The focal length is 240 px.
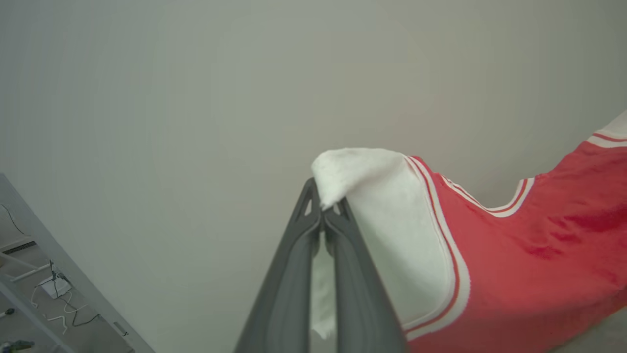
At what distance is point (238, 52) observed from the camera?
320mm

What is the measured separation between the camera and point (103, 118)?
30.8cm

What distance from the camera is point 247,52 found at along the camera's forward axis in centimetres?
32.0

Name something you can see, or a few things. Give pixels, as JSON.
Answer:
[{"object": "garment", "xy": [515, 255]}]
